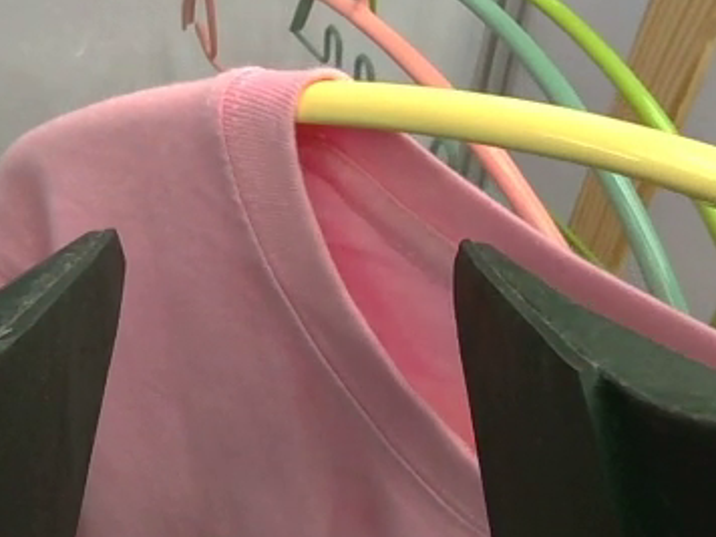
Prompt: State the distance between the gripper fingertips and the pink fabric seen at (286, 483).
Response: 0.09 m away.

